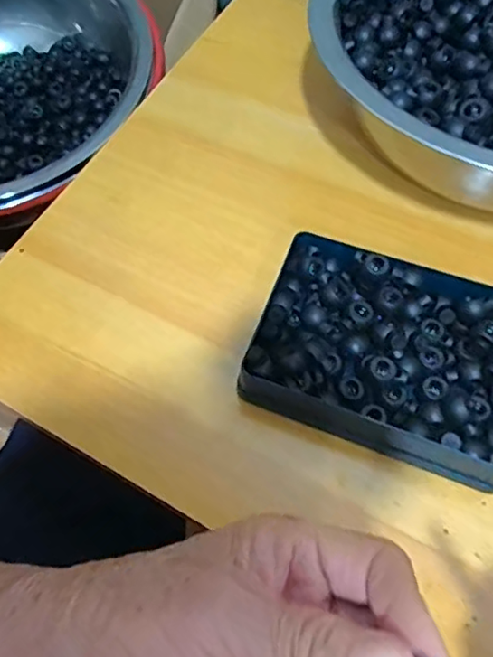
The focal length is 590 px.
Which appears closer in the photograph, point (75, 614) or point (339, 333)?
point (75, 614)

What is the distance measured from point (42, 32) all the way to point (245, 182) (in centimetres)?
36.1

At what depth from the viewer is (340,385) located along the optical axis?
34.2cm

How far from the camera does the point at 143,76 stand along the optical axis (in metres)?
0.515

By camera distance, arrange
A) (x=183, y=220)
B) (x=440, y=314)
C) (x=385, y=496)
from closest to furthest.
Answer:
(x=385, y=496), (x=440, y=314), (x=183, y=220)

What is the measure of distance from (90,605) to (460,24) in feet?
1.335

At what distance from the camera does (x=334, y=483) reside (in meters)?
0.331

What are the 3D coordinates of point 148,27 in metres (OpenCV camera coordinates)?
(-0.093, -0.291, 0.537)

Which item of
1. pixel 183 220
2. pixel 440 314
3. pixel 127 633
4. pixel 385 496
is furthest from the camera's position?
pixel 183 220

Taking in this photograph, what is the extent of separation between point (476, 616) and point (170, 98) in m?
0.395

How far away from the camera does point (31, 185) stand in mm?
470

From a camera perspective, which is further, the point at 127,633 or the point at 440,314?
the point at 440,314

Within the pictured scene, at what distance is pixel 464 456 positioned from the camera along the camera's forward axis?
32.2 cm

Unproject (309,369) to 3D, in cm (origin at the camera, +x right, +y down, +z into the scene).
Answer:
(3.3, 2.1, 32.6)

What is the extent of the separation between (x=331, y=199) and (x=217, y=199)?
8.4cm

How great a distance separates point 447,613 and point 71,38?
0.619 m

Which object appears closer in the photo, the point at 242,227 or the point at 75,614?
the point at 75,614

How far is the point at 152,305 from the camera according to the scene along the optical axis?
381 millimetres

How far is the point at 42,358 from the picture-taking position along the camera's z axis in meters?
0.348

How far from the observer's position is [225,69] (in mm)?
486

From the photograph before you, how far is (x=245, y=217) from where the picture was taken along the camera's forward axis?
1.372ft

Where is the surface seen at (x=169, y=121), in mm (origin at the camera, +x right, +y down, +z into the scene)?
(-60, -163, 448)
